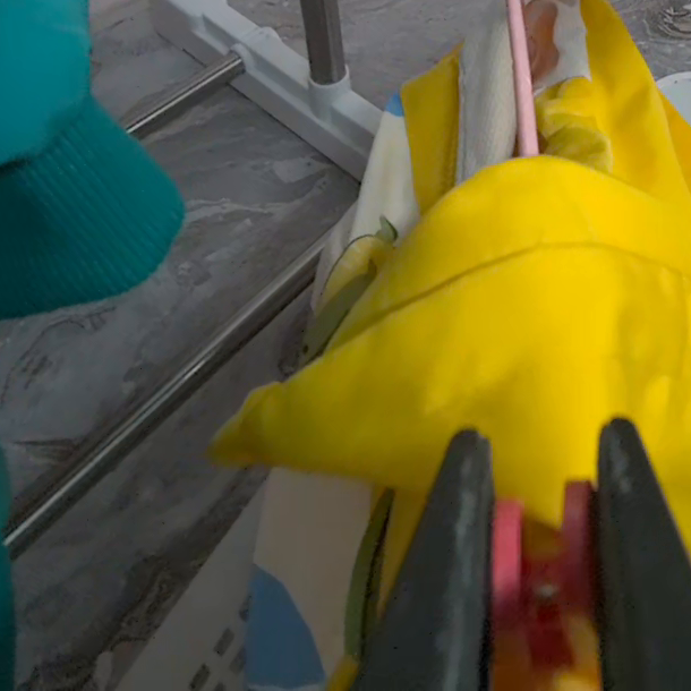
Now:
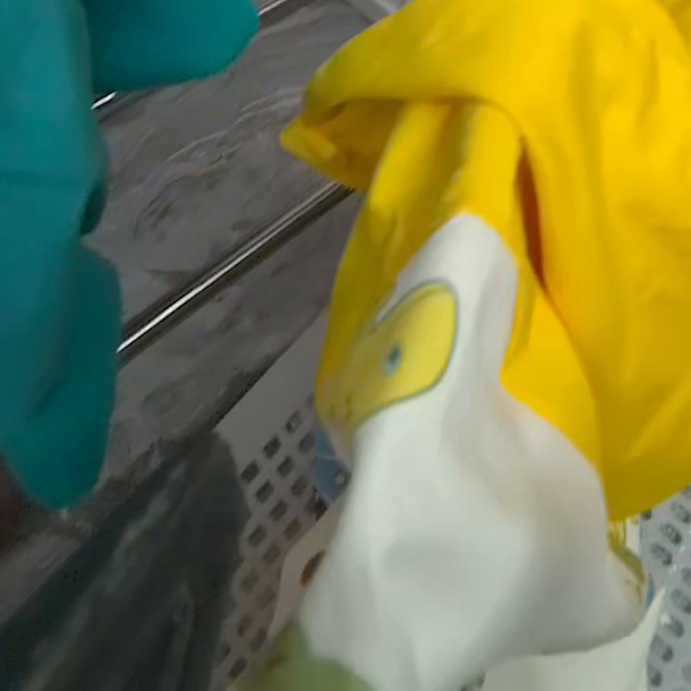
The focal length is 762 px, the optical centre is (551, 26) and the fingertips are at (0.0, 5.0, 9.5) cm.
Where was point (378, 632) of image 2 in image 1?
out of view
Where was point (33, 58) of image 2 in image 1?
out of view
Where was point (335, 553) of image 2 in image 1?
out of view
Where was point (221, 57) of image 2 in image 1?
[140, 266]
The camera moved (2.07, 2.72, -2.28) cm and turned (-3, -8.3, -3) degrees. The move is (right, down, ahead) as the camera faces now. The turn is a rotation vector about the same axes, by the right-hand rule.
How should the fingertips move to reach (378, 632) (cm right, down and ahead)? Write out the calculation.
Same point in image 1: out of view, so can't triangulate
Depth by eye ≈ 9.9 cm
Right of the camera ≈ -2.2 cm
Down from the camera ≈ 7.3 cm
From the fingertips = (right, down, depth) - fingertips = (-2.2, 7.3, 9.9) - (0.0, 5.0, 9.5) = (-2.2, 2.3, 0.4) cm
Would closing now pinch that exact spot? no
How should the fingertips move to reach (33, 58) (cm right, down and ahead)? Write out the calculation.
Same point in image 1: out of view, so can't triangulate
Depth by eye ≈ 12.5 cm
Right of the camera = (x - centre x) · depth / focal length = (33 - 551) · 12.5 / 762 = -8.5 cm
Down from the camera = (y - centre y) · depth / focal length = (58 - 26) · 12.5 / 762 = 0.5 cm
From the fingertips = (right, down, depth) - fingertips = (-8.5, 0.5, 12.5) - (0.0, 5.0, 9.5) = (-8.5, -4.5, 3.0) cm
Would closing now pinch that exact spot? no
